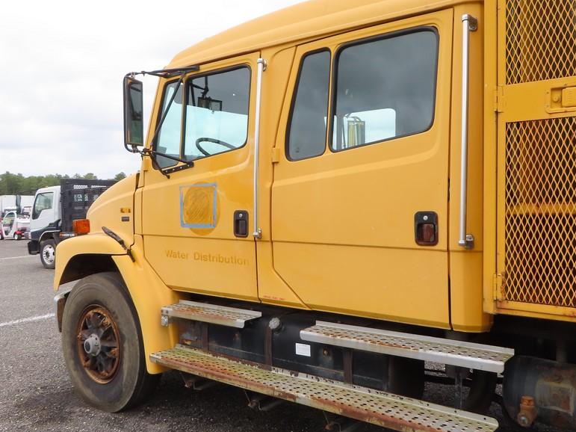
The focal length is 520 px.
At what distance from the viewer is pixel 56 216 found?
1509cm

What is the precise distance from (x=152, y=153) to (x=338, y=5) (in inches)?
70.3

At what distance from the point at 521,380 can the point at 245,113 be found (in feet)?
7.65

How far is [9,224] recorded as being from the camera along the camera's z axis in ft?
86.3

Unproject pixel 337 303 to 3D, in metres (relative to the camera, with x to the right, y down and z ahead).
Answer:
(0.29, 0.52, 3.07)

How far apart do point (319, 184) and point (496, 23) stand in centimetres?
126

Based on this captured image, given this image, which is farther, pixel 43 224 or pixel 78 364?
pixel 43 224

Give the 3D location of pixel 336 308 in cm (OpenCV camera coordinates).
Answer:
(29, 55, 310)

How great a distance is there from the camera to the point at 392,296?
2828mm

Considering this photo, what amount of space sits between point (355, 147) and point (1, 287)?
10.7 meters

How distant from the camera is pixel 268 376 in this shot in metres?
3.36

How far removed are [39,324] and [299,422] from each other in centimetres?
510

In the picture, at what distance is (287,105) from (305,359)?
1619mm

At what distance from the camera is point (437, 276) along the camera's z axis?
264cm

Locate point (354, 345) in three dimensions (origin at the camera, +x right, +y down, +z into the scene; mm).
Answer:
(362, 704, 2839)

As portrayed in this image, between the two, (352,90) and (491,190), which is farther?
(352,90)

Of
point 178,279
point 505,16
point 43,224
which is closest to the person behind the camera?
point 505,16

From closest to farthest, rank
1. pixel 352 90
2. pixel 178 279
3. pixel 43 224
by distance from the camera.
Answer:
pixel 352 90, pixel 178 279, pixel 43 224

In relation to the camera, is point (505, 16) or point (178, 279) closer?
point (505, 16)

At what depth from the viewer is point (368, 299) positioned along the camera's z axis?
2.93 meters

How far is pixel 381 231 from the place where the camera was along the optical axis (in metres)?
2.82

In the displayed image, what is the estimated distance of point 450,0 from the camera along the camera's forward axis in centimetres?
263

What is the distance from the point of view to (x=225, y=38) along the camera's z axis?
12.4 feet
